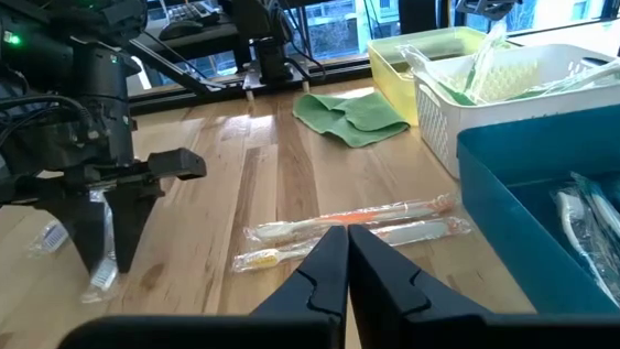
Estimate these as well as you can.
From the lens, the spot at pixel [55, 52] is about 27.3 cm away.
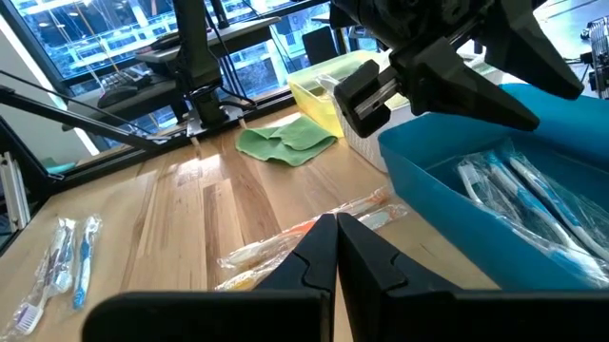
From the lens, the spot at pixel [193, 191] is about 47.5 cm away.
